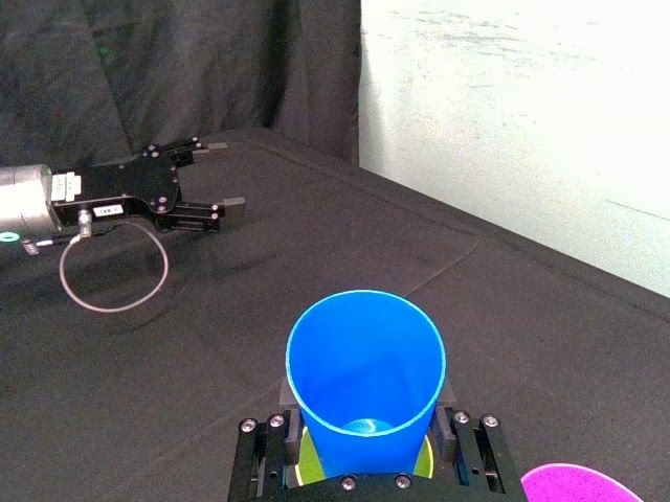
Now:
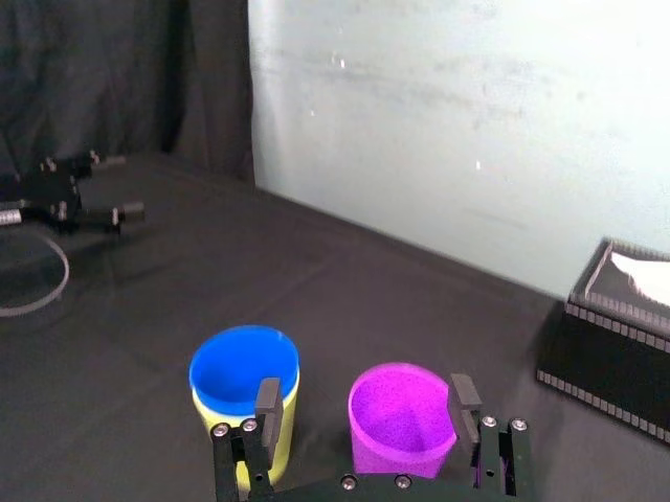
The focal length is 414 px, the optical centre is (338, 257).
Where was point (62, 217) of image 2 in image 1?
[161, 210]
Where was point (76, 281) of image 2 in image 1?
[176, 272]
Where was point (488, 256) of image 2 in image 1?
[634, 259]
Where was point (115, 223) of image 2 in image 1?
[214, 218]
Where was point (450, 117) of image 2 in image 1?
[603, 85]
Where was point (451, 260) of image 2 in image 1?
[603, 274]
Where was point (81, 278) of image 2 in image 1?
[180, 268]
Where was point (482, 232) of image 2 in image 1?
[629, 229]
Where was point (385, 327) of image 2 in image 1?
[521, 361]
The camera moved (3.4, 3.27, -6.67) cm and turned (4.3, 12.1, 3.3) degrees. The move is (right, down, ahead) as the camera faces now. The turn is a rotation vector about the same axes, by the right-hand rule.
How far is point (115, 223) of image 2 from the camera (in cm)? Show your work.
In image 1: (214, 218)
Lens distortion: small
With the camera's turn undone = (214, 218) rotated by (-4.3, -12.1, -3.3) degrees = (110, 258)
Parallax in y = 258 − 223 = 35 px
Pixels from centre = 258 − 257 = 1 px
Depth = (focal length × move down − pixels from centre × move ahead) ÷ parallax = (414 × 3.27 − 1 × (-6.67)) ÷ 35 = (1353.78 − (-6.67)) ÷ 35 = 1360.45 ÷ 35 = 38.9 cm
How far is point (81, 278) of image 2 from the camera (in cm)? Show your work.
In image 1: (180, 268)
Lens distortion: small
With the camera's turn undone = (180, 268) rotated by (-4.3, -12.1, -3.3) degrees = (70, 315)
Parallax in y = 315 − 278 = 37 px
Pixels from centre = 315 − 257 = 58 px
Depth = (focal length × move down − pixels from centre × move ahead) ÷ parallax = (414 × 3.27 − 58 × (-6.67)) ÷ 37 = (1353.78 − (-386.86)) ÷ 37 = 1740.64 ÷ 37 = 47.0 cm
